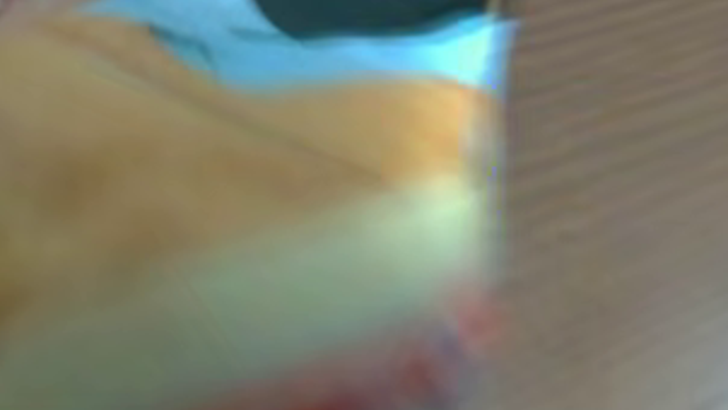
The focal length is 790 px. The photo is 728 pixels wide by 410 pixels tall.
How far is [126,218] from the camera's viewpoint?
0.381 ft

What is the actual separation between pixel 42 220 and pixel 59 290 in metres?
0.010

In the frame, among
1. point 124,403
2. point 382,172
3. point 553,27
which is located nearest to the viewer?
point 124,403

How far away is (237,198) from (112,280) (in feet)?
0.080

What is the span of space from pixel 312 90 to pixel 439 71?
27mm

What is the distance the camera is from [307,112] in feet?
0.443

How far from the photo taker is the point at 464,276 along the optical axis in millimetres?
153

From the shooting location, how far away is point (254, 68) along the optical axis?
5.19 inches

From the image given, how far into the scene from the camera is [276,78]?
13.3cm

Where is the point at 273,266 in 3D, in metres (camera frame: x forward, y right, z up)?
(0.128, -0.015, -0.010)

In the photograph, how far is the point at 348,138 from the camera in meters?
0.138

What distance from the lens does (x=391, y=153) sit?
143 millimetres

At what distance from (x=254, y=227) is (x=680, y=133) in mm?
108

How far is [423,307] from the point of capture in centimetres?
14.7

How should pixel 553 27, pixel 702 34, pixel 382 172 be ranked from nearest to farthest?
pixel 382 172
pixel 553 27
pixel 702 34

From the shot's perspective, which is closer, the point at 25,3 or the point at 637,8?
the point at 25,3

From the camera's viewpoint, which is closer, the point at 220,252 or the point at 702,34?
the point at 220,252

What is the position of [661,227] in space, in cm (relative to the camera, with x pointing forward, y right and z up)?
(18.1, 6.7, -0.5)

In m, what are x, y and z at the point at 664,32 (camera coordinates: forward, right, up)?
(0.180, 0.067, 0.039)

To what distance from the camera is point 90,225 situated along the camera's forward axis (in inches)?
4.45

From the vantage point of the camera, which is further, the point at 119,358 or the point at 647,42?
the point at 647,42

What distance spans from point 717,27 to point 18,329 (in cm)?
16.6

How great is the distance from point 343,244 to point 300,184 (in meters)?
0.013
